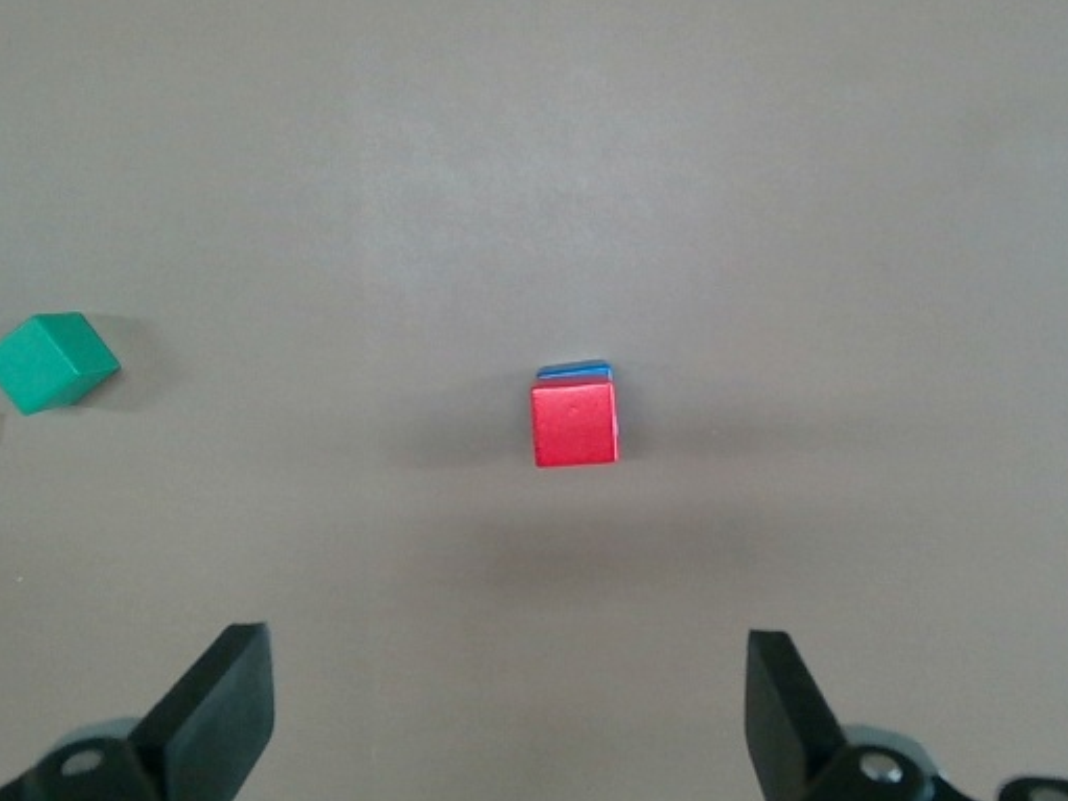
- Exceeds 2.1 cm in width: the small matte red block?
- yes
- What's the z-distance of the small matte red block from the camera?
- Seen from the camera, the small matte red block lies at a depth of 48.0 cm.
